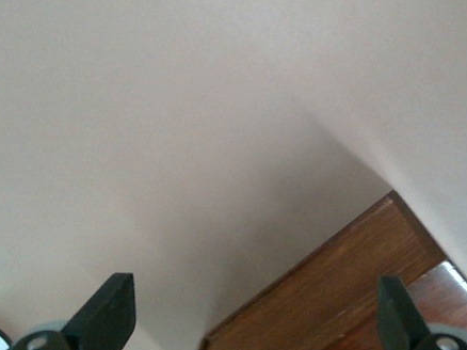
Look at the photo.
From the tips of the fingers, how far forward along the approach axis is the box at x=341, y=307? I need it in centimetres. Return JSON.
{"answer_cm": 22.0}

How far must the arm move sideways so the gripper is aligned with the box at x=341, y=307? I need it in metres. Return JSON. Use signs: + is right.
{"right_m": 0.067}

